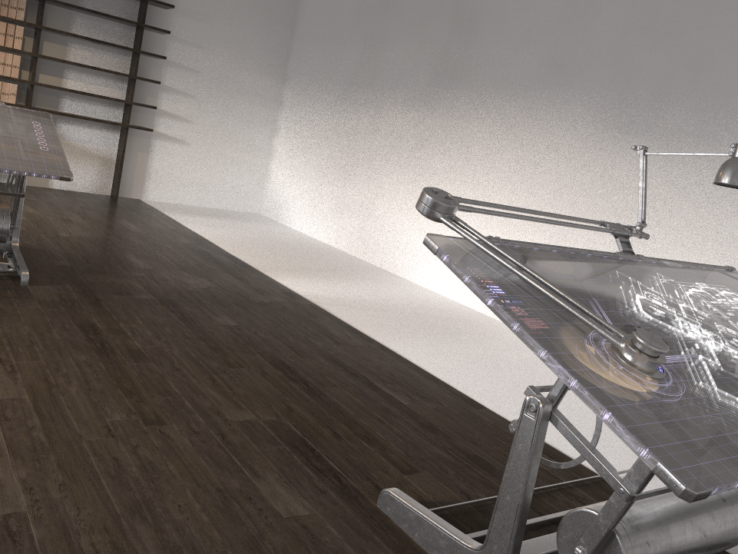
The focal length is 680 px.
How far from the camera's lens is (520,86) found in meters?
5.28

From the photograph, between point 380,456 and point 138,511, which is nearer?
point 138,511

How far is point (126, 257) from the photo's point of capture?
4.82m

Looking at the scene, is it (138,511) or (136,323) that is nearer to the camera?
(138,511)

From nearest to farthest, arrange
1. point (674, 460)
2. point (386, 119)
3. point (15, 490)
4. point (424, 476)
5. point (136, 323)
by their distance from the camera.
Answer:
point (674, 460)
point (15, 490)
point (424, 476)
point (136, 323)
point (386, 119)

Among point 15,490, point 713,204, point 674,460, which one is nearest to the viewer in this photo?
point 674,460

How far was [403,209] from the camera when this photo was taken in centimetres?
636

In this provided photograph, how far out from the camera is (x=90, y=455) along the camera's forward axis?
2.16 m

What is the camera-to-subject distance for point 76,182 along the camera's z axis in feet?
24.1

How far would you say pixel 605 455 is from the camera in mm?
3063

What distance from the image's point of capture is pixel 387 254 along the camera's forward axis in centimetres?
652

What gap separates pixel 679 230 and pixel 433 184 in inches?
92.1

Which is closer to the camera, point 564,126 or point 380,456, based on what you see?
point 380,456

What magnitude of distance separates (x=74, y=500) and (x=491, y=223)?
4107 millimetres

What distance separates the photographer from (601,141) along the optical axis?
4666 millimetres

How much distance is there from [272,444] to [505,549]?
99 centimetres

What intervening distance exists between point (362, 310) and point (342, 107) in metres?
3.27

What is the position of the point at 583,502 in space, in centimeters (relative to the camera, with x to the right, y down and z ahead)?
(79, 83, 256)

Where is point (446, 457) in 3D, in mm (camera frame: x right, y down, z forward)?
(302, 700, 2687)

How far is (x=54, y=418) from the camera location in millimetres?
2342

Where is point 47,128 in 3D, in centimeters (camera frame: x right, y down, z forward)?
(-196, -90, 409)

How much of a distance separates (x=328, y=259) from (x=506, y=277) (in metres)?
4.71

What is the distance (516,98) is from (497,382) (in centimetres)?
254
